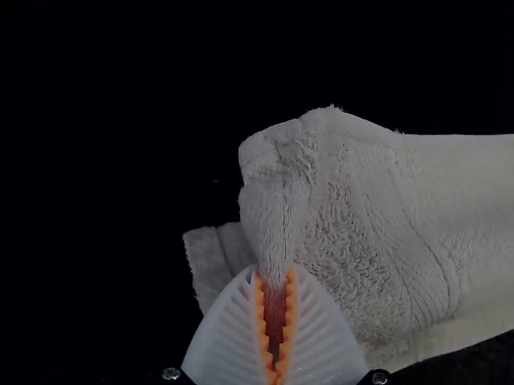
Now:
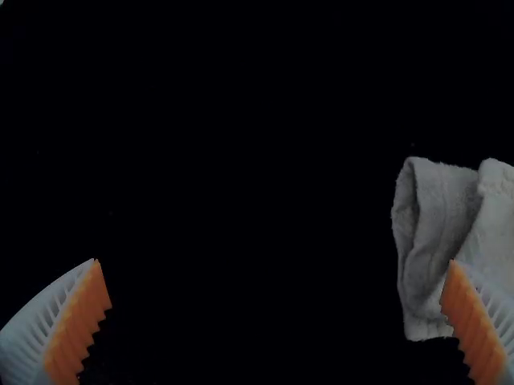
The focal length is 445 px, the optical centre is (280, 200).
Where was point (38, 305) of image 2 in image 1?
on the gripper
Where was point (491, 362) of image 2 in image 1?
on the gripper
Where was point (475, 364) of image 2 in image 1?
on the gripper
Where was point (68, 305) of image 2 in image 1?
on the gripper
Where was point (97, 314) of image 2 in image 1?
on the gripper
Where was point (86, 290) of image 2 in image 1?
on the gripper
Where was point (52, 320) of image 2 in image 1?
on the gripper
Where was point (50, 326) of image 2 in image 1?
on the gripper
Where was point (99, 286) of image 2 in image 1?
on the gripper
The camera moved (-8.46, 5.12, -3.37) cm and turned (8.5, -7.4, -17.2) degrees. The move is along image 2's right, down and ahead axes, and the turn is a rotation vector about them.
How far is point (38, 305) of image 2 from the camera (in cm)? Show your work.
Match in image 1: it moves with the camera, so can't triangulate
Estimated depth ≈ 9.4 cm
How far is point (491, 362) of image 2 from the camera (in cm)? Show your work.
Match in image 1: it moves with the camera, so can't triangulate
Estimated depth ≈ 8.8 cm
